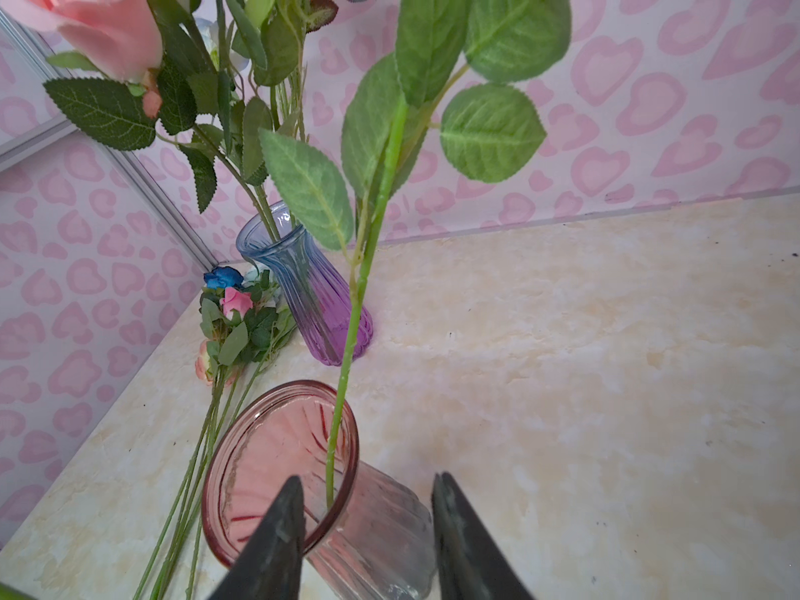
Can you tell me whether the ribbed pink vase near 370,551 or the purple vase near 310,280 is closer to the gripper's fingertips?
the ribbed pink vase

hand left of the pink bloom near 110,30? (Y/N)
N

Which way, closer to the camera or farther from it, must the pink bloom be carried to arrive at the ribbed pink vase near 370,551?
farther

To land on the pink bloom, should the purple vase near 310,280 move up or down on screen?
up

